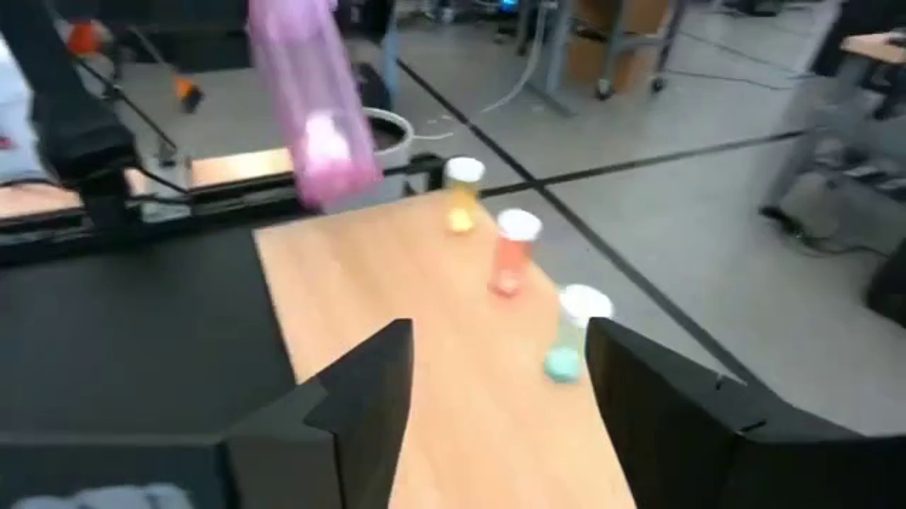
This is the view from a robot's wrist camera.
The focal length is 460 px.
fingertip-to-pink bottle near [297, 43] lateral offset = Left by 5.2 cm
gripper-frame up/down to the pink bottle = Up by 6.7 cm
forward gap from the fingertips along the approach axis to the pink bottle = 3.7 cm
